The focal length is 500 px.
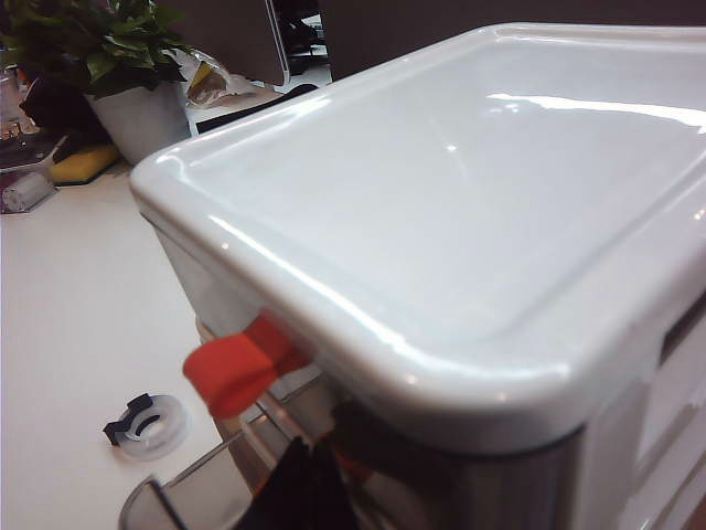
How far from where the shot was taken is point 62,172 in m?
0.871

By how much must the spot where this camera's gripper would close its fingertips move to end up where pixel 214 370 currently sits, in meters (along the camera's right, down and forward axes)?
(-0.020, -0.015, 0.006)

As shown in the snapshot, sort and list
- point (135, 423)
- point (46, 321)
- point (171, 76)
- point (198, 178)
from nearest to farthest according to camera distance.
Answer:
point (198, 178), point (135, 423), point (46, 321), point (171, 76)

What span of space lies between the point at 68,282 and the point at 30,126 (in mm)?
614

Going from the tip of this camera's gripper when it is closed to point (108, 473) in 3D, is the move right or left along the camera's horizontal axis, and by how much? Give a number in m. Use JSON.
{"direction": "left", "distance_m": 0.172}

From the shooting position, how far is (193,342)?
46.9 cm

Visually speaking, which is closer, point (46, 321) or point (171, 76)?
point (46, 321)

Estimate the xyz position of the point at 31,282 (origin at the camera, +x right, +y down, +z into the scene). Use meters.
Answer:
(-0.402, 0.023, 0.618)

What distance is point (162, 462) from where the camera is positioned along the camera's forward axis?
0.364m

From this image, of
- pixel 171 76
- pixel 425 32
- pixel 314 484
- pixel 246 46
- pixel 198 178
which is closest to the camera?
pixel 314 484

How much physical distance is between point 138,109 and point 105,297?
40.6cm

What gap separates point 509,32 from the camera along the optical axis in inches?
7.88

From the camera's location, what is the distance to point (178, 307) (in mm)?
520

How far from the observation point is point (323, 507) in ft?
0.261

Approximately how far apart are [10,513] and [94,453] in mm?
64

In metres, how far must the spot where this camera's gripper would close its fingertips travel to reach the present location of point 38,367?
0.489

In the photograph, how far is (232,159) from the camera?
5.40 inches

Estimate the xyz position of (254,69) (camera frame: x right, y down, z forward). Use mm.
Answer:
(-250, -462, 1199)

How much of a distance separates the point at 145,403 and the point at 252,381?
1.116 ft

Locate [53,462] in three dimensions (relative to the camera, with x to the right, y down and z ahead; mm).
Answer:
(-231, 150, 381)

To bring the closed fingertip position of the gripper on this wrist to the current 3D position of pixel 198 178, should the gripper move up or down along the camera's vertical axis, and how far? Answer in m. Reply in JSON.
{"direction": "up", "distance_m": 0.059}

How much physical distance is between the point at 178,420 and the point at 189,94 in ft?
3.112

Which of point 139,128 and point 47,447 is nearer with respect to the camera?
point 47,447

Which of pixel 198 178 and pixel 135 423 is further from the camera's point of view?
pixel 135 423

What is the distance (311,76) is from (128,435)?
1000 millimetres

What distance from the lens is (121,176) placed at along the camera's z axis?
869 mm

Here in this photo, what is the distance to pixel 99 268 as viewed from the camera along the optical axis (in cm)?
61.5
